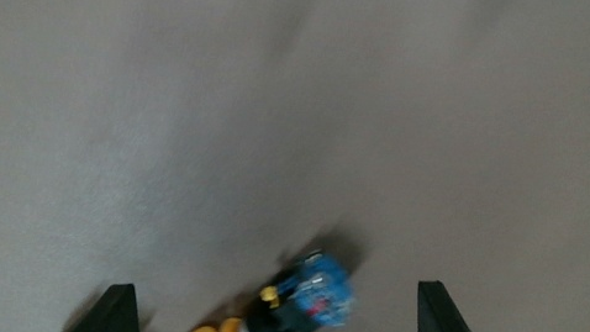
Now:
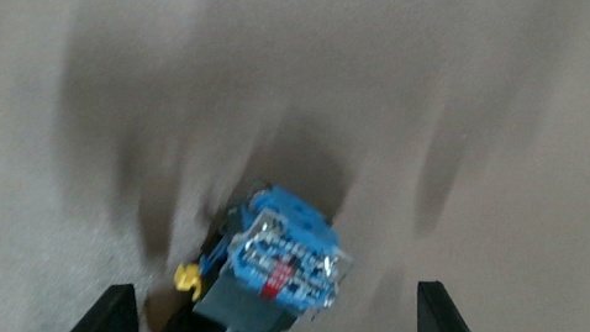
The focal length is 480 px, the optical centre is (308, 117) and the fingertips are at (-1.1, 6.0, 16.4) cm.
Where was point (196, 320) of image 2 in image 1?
[269, 317]
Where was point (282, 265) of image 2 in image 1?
[322, 301]
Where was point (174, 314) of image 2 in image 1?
[255, 309]
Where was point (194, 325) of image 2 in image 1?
[267, 319]
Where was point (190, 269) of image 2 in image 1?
[270, 289]
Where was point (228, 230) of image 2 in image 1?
[295, 274]
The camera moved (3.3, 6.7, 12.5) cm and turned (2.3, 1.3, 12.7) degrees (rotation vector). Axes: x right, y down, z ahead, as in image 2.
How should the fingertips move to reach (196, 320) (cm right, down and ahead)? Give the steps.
In image 1: (269, 317)
Lens distortion: small
With the camera's turn undone = (269, 317) rotated by (-2.3, -1.3, -12.7) degrees = (305, 345)
Disparity in x = 305 - 196 = 109 px
Pixels from centre = 305 - 308 = -3 px
Depth = (focal length * move right - pixels from centre * move ahead) / disparity = (480 * 3.3 - (-3) * 12.5) / 109 = (1584 - (-37.5)) / 109 = 1621.5 / 109 = 14.9 cm
Right of the camera = (x - centre x) * depth / focal length = (196 - 308) * 14.9 / 480 = -3.5 cm
Down from the camera = (y - centre y) * depth / focal length = (320 - 117) * 14.9 / 480 = 6.3 cm
Offset = (right, down, depth) - fingertips = (-3.5, 6.3, 14.9) - (-1.1, 6.0, 16.4) = (-2.4, 0.3, -1.5) cm
Between the fingers? maybe
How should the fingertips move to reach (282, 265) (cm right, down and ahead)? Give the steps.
In image 1: (322, 301)
Lens distortion: small
With the camera's turn undone = (322, 301) rotated by (-2.3, -1.3, -12.7) degrees = (354, 316)
Disparity in x = 354 - 282 = 72 px
Pixels from centre = 354 - 308 = 46 px
Depth = (focal length * move right - pixels from centre * move ahead) / disparity = (480 * 3.3 - 46 * 12.5) / 72 = (1584 - 575) / 72 = 1009 / 72 = 14.0 cm
Right of the camera = (x - centre x) * depth / focal length = (282 - 308) * 14.0 / 480 = -0.8 cm
Down from the camera = (y - centre y) * depth / focal length = (265 - 117) * 14.0 / 480 = 4.3 cm
Offset = (right, down, depth) - fingertips = (-0.8, 4.3, 14.0) - (-1.1, 6.0, 16.4) = (0.3, -1.7, -2.4) cm
Between the fingers? no
